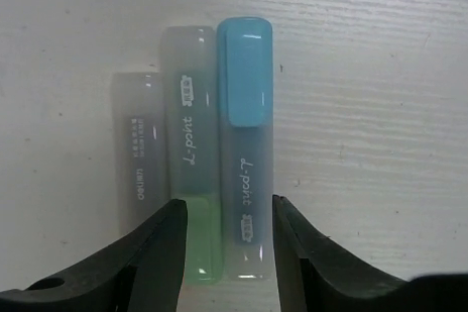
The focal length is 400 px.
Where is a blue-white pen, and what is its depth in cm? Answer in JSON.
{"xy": [244, 37], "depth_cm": 16.3}
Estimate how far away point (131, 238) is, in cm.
10.2
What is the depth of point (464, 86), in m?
0.178
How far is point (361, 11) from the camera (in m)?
0.174
